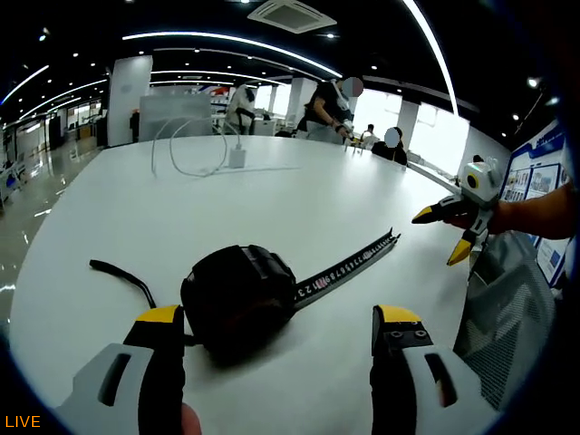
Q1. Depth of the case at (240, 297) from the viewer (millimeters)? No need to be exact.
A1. 100

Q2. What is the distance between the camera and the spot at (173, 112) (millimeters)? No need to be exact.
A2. 854

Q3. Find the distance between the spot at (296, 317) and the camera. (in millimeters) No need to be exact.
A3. 177

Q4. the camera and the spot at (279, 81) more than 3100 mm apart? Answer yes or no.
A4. yes

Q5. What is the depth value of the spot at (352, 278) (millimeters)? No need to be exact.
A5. 237

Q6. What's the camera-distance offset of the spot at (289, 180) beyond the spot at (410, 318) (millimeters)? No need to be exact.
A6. 426

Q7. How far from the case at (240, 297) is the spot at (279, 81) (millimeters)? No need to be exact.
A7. 7242

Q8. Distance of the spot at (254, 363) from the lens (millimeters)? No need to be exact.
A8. 129

